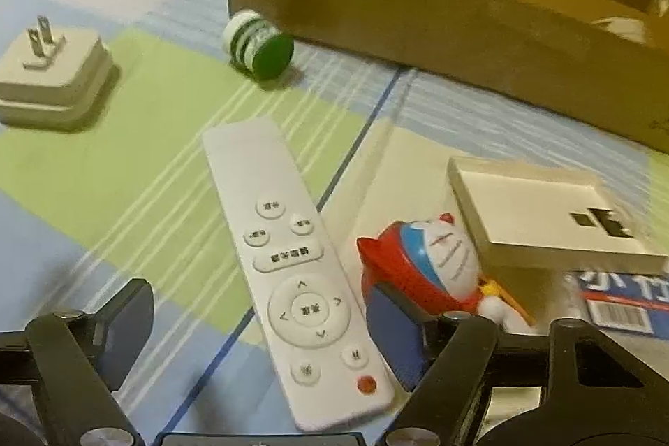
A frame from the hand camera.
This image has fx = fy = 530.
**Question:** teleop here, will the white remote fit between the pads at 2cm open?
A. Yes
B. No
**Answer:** B.

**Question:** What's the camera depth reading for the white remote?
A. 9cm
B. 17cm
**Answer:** B.

